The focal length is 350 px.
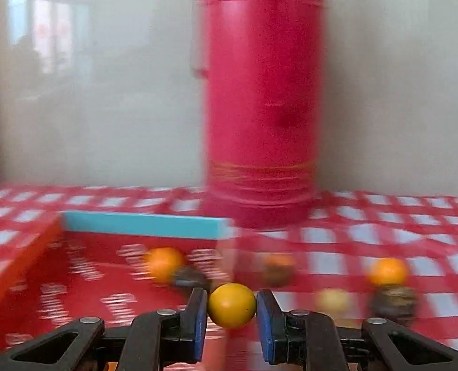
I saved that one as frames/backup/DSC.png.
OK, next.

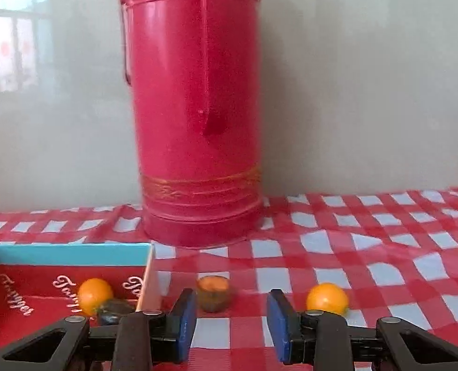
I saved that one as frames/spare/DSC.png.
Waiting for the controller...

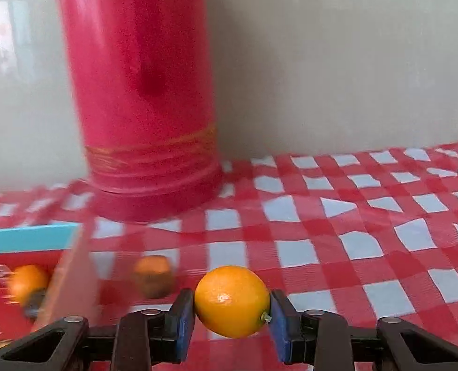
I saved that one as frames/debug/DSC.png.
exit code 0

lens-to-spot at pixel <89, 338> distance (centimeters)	8.6
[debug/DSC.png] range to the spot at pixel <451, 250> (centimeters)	25.4
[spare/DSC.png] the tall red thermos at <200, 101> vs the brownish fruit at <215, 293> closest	brownish fruit
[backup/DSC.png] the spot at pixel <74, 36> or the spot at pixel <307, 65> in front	spot at pixel <307, 65>
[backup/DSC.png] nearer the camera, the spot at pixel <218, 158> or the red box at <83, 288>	red box at <83, 288>
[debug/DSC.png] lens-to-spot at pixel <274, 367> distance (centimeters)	18.3
